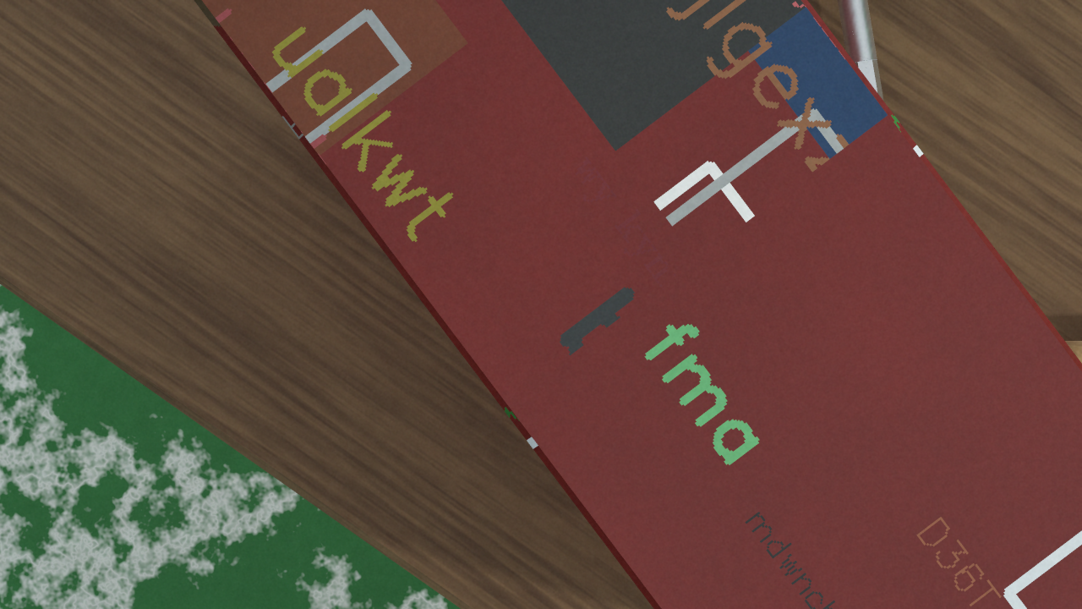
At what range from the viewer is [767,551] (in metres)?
0.221

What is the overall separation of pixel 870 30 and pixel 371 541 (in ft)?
0.540

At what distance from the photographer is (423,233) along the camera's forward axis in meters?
0.221

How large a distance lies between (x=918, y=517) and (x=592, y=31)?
71 mm

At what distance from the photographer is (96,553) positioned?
41.74 inches

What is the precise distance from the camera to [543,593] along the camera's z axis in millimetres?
425

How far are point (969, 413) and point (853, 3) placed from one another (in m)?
0.207

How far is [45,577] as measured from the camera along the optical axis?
106.0cm

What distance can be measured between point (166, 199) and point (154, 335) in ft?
0.105

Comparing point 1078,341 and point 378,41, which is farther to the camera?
point 1078,341

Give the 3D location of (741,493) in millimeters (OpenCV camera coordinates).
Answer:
(24, 23, 221)

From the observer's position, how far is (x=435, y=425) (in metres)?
0.425

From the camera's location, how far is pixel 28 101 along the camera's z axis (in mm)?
425

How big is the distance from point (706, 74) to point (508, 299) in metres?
0.036

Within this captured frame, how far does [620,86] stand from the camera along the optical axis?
0.221 metres

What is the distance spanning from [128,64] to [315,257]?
6.3 cm

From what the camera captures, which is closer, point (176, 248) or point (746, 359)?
point (746, 359)

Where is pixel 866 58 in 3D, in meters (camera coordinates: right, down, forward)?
(0.073, -0.055, 0.411)

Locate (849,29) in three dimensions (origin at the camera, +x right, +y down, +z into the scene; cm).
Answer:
(7.0, -6.2, 41.1)

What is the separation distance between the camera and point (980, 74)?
42.5 cm

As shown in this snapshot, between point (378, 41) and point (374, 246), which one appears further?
point (374, 246)
